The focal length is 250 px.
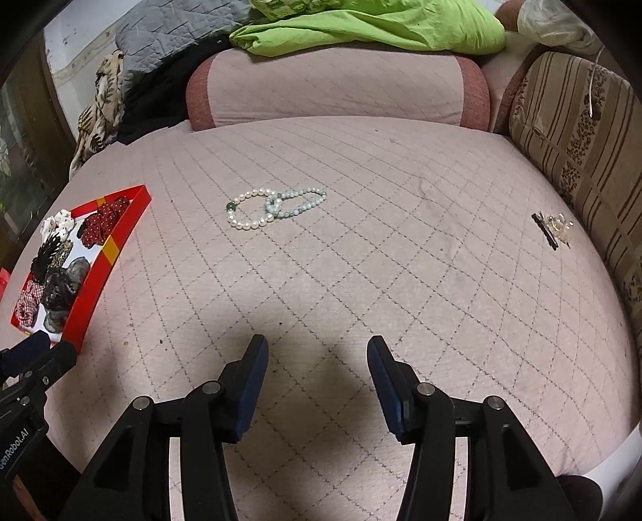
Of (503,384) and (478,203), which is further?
(478,203)

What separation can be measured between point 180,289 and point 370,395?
0.19 metres

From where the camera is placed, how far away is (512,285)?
18.7 cm

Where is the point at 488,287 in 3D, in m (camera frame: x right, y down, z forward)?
(0.161, 0.010, 0.190)

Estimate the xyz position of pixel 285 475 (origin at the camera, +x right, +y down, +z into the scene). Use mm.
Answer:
(-21, 129, 120)

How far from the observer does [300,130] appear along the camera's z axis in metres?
0.40

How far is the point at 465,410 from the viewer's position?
6.2cm

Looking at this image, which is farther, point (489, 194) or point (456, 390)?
point (489, 194)

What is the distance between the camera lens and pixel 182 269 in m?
0.23

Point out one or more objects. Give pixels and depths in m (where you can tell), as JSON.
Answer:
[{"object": "pink quilted bed", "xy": [361, 257], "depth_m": 0.223}, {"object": "hair clip", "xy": [552, 229]}, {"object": "striped cushion", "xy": [582, 132]}, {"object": "white pearl bracelet", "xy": [249, 213]}, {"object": "pale blue bead bracelet", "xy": [301, 202]}]

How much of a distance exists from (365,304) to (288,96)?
1.698ft

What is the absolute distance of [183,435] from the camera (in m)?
0.05

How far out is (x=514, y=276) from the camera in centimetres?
19.2

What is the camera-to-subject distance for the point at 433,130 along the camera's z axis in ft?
1.32

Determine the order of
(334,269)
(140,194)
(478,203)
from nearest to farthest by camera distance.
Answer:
(334,269)
(478,203)
(140,194)

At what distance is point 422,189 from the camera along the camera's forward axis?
0.905 ft

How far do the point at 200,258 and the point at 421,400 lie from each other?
23.4 cm

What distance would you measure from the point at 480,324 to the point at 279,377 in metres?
0.17
